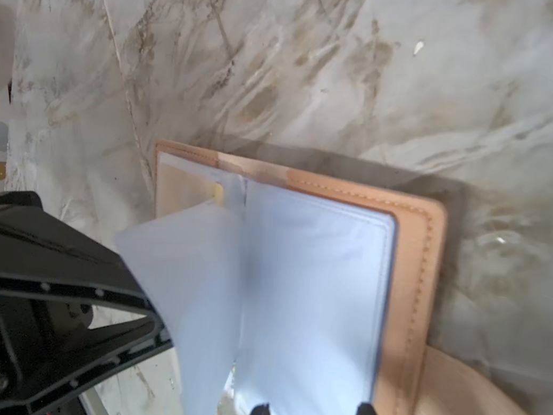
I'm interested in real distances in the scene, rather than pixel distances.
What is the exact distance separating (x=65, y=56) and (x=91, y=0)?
0.213 feet

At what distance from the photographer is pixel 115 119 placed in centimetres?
26.4

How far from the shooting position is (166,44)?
214 millimetres

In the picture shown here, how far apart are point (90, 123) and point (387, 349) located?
28.0 centimetres

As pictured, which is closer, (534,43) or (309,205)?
(534,43)

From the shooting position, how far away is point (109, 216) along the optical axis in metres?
0.272

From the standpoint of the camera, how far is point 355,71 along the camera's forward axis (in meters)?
0.124

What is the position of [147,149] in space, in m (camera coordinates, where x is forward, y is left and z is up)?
(0.231, 0.078, 0.033)

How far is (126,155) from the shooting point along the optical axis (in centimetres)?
25.2

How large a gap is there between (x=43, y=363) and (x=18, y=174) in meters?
0.401

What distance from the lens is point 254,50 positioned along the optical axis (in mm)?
161

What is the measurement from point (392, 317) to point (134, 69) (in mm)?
219

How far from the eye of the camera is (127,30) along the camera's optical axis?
25.0 cm

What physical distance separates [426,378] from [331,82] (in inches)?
3.88

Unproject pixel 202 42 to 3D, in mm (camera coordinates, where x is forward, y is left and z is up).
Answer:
(190, 36, 78)

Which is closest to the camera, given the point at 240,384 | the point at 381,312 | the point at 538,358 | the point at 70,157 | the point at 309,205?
the point at 538,358

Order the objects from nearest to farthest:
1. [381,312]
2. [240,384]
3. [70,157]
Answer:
[381,312] < [240,384] < [70,157]

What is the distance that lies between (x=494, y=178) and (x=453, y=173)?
1.1 centimetres

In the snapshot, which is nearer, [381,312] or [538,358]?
[538,358]

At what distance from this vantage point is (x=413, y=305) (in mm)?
100

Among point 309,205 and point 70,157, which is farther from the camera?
point 70,157

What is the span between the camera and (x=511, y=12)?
0.090 meters

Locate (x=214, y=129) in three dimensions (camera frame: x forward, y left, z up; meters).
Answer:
(0.182, 0.029, 0.036)
